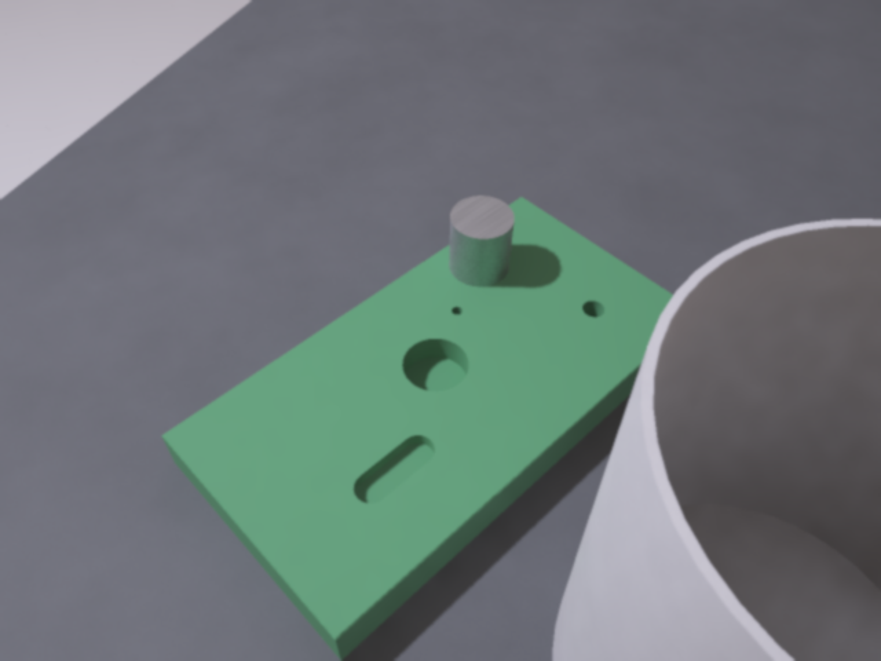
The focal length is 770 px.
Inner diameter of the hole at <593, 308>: 1.0cm
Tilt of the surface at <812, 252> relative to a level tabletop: 90 degrees
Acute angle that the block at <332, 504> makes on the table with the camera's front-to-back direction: 46 degrees
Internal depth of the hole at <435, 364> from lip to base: 1.3cm
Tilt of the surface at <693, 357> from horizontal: 90 degrees
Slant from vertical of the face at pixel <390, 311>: 90 degrees
